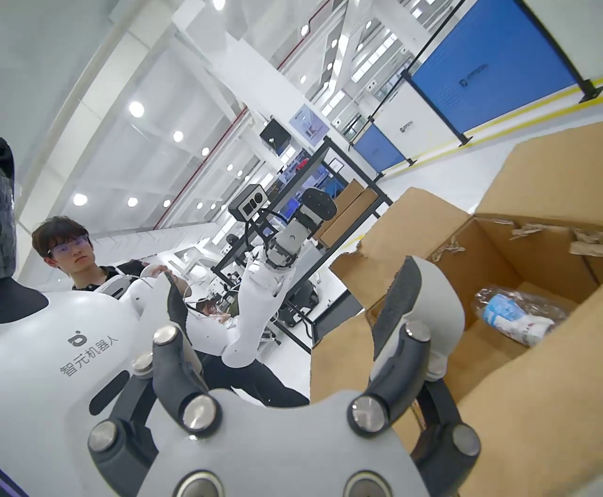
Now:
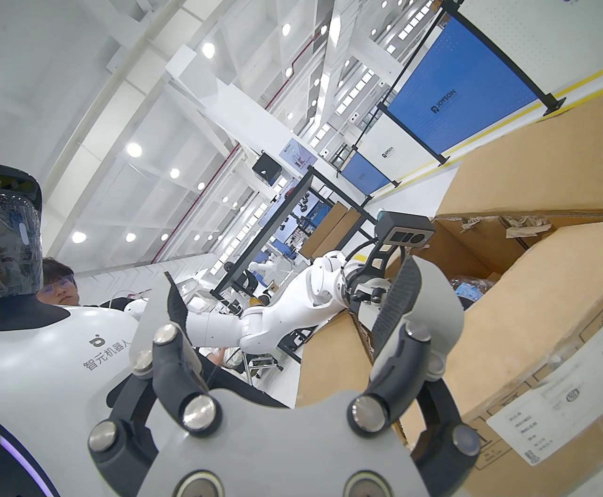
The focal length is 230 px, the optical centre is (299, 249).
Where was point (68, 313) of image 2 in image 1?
[46, 301]
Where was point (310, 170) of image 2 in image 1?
[327, 142]
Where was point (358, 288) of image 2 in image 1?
hidden
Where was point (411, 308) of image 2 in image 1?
on the gripper
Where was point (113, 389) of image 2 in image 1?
[96, 396]
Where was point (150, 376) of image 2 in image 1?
on the gripper
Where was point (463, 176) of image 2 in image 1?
[528, 168]
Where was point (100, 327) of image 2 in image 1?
[82, 320]
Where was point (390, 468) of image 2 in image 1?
on the gripper
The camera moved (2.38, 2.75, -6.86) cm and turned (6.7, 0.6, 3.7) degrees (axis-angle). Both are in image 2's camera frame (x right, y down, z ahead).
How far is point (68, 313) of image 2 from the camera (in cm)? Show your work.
In image 1: (46, 301)
Lens distortion: too large to triangulate
Estimated depth ≈ 34.9 cm
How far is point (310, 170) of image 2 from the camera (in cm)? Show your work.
In image 1: (327, 142)
Lens distortion: small
With the camera's turn undone = (327, 142) rotated by (-6.7, -0.6, -3.7) degrees = (318, 172)
Shift in x = 318 - 310 = 8 px, too small to triangulate
Estimated depth ≈ 103.6 cm
